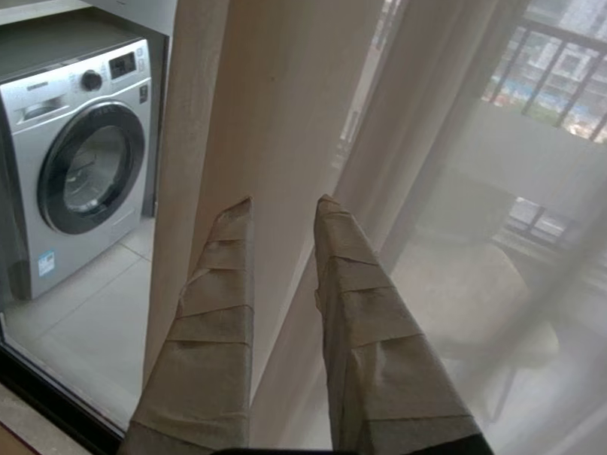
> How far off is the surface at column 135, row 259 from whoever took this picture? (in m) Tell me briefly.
Roughly 1.96 metres from the viewpoint.
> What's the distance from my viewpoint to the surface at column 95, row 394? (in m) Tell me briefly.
Maybe 1.46 metres.
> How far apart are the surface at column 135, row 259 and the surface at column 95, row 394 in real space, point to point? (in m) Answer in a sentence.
That's roughly 0.64 metres.
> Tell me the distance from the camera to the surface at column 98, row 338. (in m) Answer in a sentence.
The camera is 1.63 metres from the surface at column 98, row 338.
